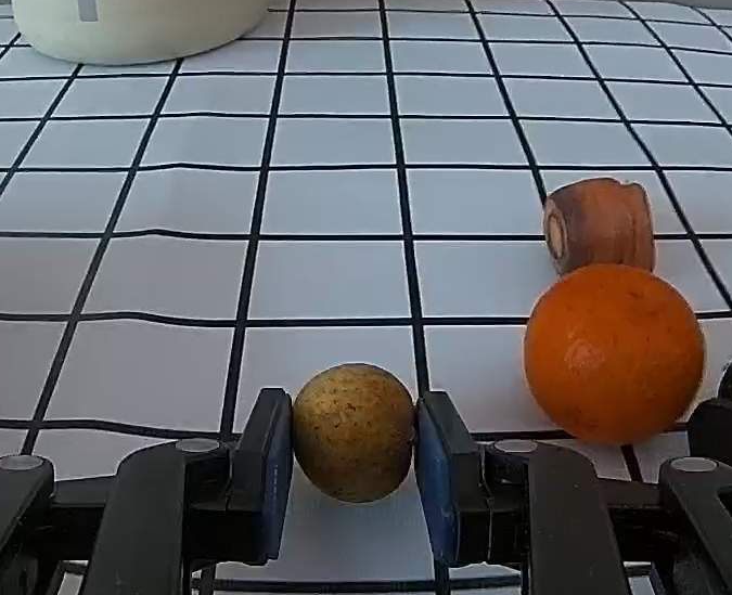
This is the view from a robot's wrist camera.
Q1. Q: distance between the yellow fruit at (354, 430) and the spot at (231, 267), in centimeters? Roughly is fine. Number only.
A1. 11

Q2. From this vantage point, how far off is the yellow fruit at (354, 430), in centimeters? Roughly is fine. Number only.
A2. 14

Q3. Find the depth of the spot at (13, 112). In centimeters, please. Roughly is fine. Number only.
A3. 31

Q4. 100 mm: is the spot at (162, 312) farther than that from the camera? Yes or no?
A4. yes

